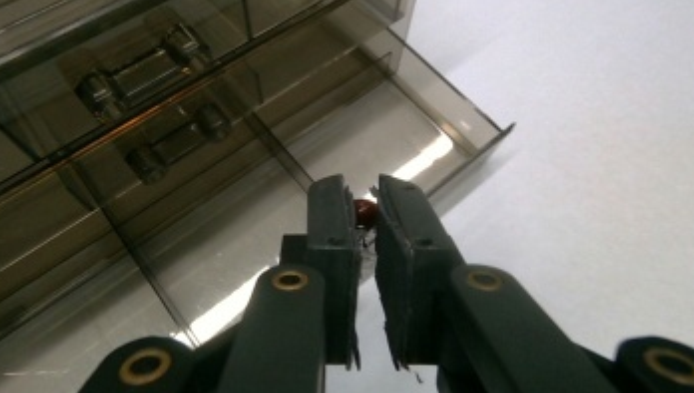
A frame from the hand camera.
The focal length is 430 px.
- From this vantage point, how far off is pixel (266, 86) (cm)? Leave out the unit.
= 15.7
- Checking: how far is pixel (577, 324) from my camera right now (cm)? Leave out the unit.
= 18.0
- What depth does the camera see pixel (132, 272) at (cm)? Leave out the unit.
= 17.0
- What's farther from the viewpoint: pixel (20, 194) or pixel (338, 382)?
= pixel (338, 382)
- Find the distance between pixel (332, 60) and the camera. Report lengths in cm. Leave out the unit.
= 17.7
